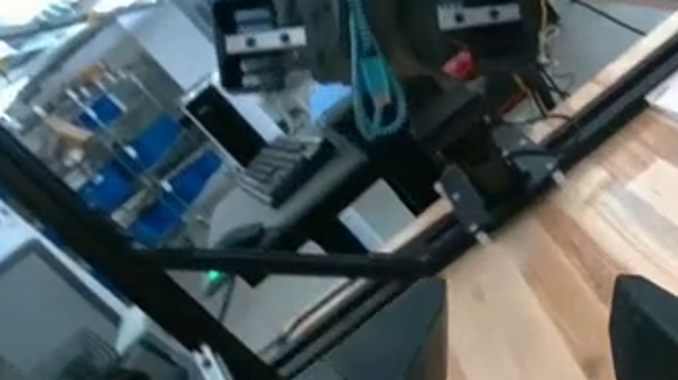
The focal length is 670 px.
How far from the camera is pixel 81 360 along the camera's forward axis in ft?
7.153

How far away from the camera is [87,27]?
5.015 metres

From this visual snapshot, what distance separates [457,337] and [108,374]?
1782mm

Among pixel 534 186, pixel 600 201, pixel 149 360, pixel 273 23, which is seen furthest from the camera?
pixel 149 360

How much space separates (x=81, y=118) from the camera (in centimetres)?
517.3

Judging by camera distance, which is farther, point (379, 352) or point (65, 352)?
point (65, 352)

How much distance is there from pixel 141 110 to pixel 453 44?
506.3cm

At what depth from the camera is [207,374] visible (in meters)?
0.762

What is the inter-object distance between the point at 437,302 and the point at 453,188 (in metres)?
0.706

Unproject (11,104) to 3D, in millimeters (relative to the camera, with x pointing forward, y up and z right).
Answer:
(5073, 589, -2198)

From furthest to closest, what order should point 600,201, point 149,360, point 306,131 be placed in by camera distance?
1. point 149,360
2. point 306,131
3. point 600,201

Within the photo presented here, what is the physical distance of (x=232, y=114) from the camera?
195.4cm

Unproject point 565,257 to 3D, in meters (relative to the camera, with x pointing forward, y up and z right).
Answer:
(0.594, -0.062, 0.209)

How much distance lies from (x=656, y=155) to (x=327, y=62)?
39.6 centimetres

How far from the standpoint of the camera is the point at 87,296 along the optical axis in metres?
2.183

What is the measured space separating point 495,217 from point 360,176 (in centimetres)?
45.5

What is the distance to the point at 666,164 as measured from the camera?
0.589 meters

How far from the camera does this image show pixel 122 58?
512.5 centimetres

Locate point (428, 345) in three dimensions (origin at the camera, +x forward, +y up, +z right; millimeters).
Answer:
(82, -19, 11)

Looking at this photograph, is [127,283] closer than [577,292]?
No

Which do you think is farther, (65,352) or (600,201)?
(65,352)

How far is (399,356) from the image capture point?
7.6 centimetres

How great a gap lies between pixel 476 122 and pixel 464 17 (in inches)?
12.52
